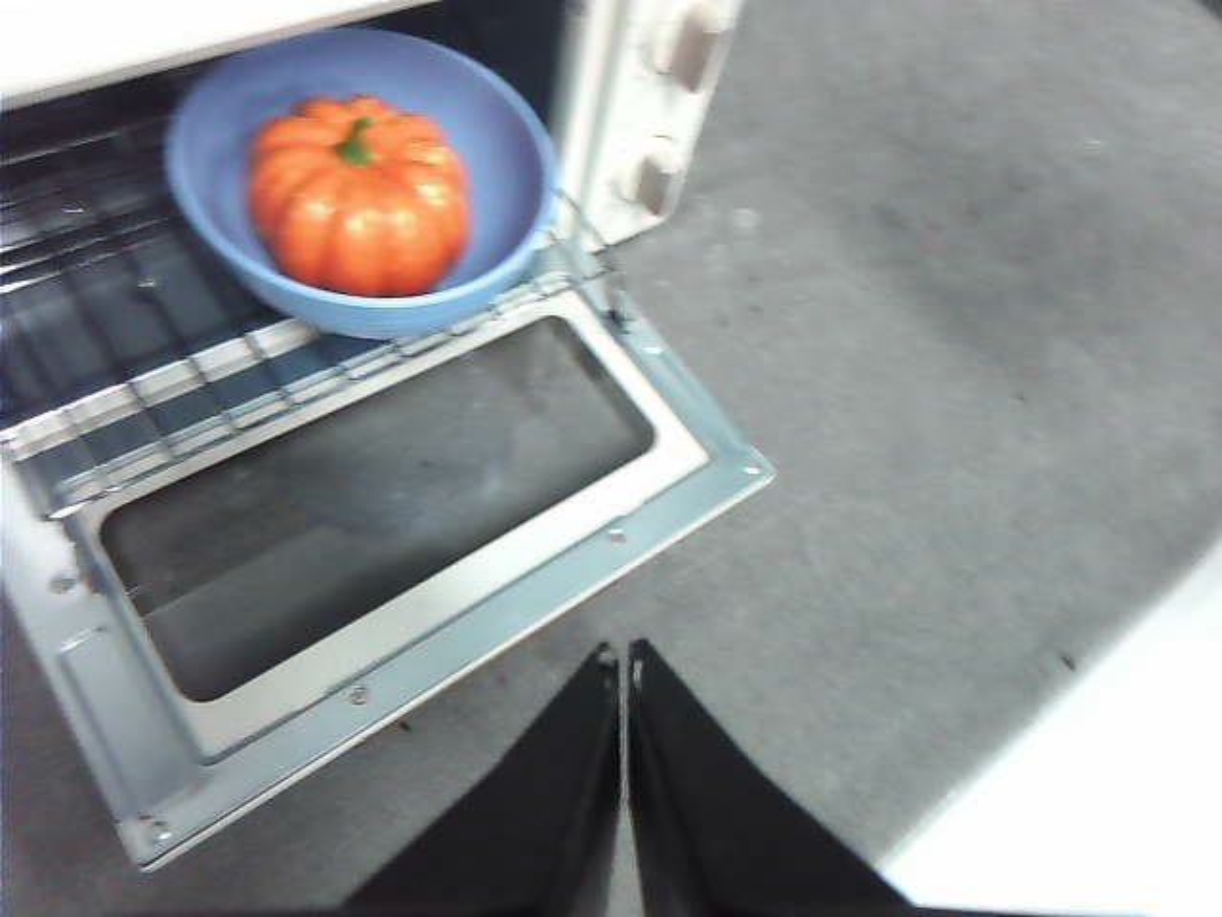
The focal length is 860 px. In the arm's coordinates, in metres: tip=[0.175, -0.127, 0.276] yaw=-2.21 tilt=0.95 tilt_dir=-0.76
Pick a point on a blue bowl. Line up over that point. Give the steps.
Blue bowl: at (503, 144)
Spot straight below the gripper: (521, 897)
Error right in the image ≈ -0.034 m
Error up in the image ≈ 0.267 m
Image right, in the arm's axes = (cos(yaw), sin(yaw)) = (cos(-2.21), sin(-2.21)) = (-0.597, -0.803)
Image up, in the arm's axes = (-sin(yaw), cos(yaw)) = (0.803, -0.597)
Move = error right × image right + error up × image up = -0.034 × (-0.597, -0.803) + 0.267 × (0.803, -0.597) = (0.235, -0.132) m
New position = tip + move = (0.175, -0.127) + (0.235, -0.132) = (0.410, -0.259) m
Length of the move = √(0.235² + (-0.132)²) = 0.270 m
Lined up to begin with (within 0.02 m)? 0.270 ≥ 0.02, so no
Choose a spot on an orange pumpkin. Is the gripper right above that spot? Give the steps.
Orange pumpkin: at (358, 182)
Spot straight below the gripper: (521, 897)
Error right in the image ≈ -0.082 m
Error up in the image ≈ 0.209 m
Image right, in the arm's axes = (cos(yaw), sin(yaw)) = (cos(-2.21), sin(-2.21)) = (-0.597, -0.803)
Image up, in the arm's axes = (-sin(yaw), cos(yaw)) = (0.803, -0.597)
Move = error right × image right + error up × image up = -0.082 × (-0.597, -0.803) + 0.209 × (0.803, -0.597) = (0.217, -0.059) m
New position = tip + move = (0.175, -0.127) + (0.217, -0.059) = (0.392, -0.186) m
Length of the move = √(0.217² + (-0.059)²) = 0.225 m
Lined up (within 0.02 m)? 0.225 ≥ 0.02, so no
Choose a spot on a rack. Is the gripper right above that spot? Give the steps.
Rack: at (142, 362)
Spot straight below the gripper: (521, 897)
Error right in the image ≈ -0.183 m
Error up in the image ≈ 0.202 m
Image right, in the arm's axes = (cos(yaw), sin(yaw)) = (cos(-2.21), sin(-2.21)) = (-0.597, -0.803)
Image up, in the arm's axes = (-sin(yaw), cos(yaw)) = (0.803, -0.597)
Move = error right × image right + error up × image up = -0.183 × (-0.597, -0.803) + 0.202 × (0.803, -0.597) = (0.271, 0.026) m
New position = tip + move = (0.175, -0.127) + (0.271, 0.026) = (0.446, -0.101) m
Length of the move = √(0.271² + 0.026²) = 0.272 m
Lined up (within 0.02 m)? 0.272 ≥ 0.02, so no
